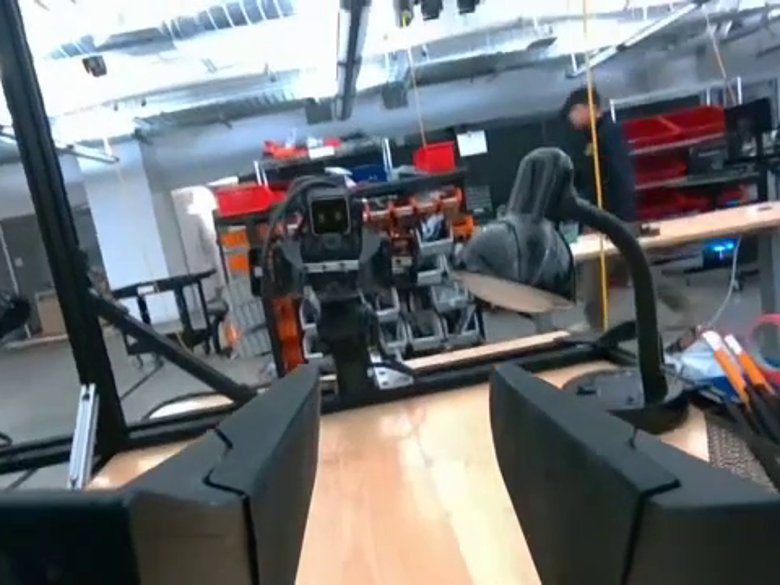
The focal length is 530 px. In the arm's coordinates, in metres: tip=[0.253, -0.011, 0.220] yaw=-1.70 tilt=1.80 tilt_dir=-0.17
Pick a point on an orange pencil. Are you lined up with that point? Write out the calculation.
Orange pencil: at (728, 364)
Where the gripper would land if it went straight down: below the picture
Gap right in the picture ≈ 0.234 m
Gap up in the picture ≈ 0.245 m
Picture right, in the arm's axes = (cos(yaw), sin(yaw)) = (cos(-1.70), sin(-1.70)) = (-0.129, -0.992)
Picture up, in the arm's axes = (-sin(yaw), cos(yaw)) = (0.992, -0.129)
Move = gap right · picture right + gap up · picture up = 0.234 · (-0.129, -0.992) + 0.245 · (0.992, -0.129) = (0.213, -0.264) m
Goal = tip + move = (0.253, -0.011) + (0.213, -0.264) = (0.466, -0.275) m
Distance to move = √(0.213² + (-0.264)²) = 0.339 m
Lined up (within 0.02 m)? 0.339 ≥ 0.02, so no
